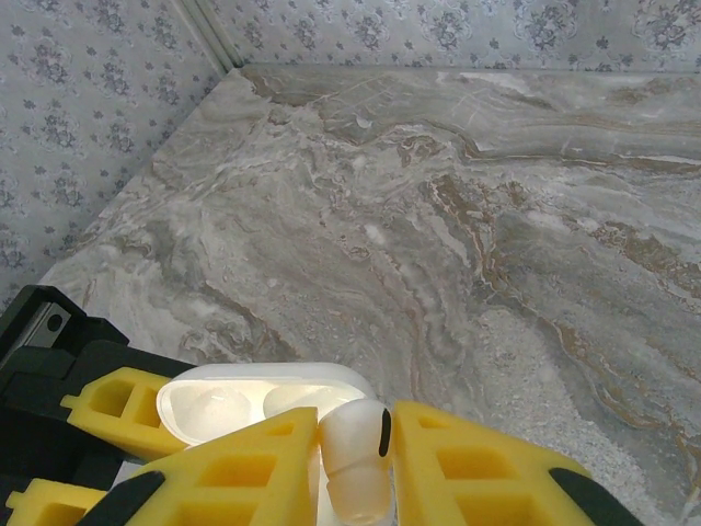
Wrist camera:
Measured from the camera, the farther of pixel (123, 426) and pixel (549, 77) is pixel (549, 77).
A straight line from pixel (542, 326) to pixel (149, 22) would be 28.1 inches long.
The picture puts pixel (22, 332) at a depth of 5.6 inches.
The depth of pixel (118, 386) is 5.1 inches.
